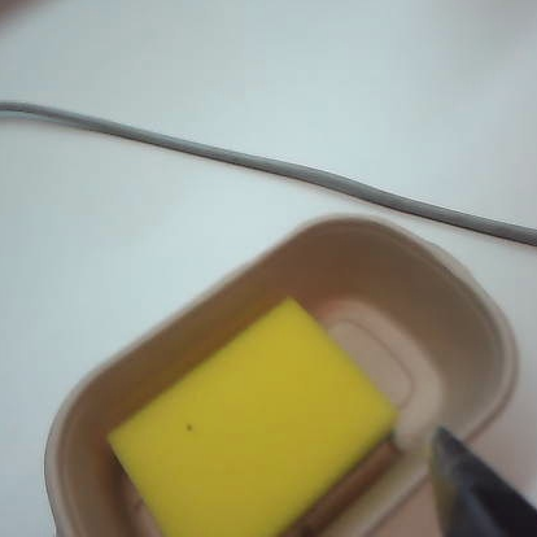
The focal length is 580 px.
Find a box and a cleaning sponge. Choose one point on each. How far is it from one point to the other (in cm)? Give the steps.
Box: pixel (492, 344), depth ≈ 26.2 cm
Cleaning sponge: pixel (250, 428), depth ≈ 24.5 cm
Offset in the image plane ≈ 11.3 cm
Depth offset = 26.2 − 24.5 = 1.7 cm
Total distance = √(offset in the image plane² + depth offset²) = √(11.3² + 1.7²) = 11.4 cm
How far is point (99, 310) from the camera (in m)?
0.325
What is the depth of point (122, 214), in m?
0.363
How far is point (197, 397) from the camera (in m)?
0.255
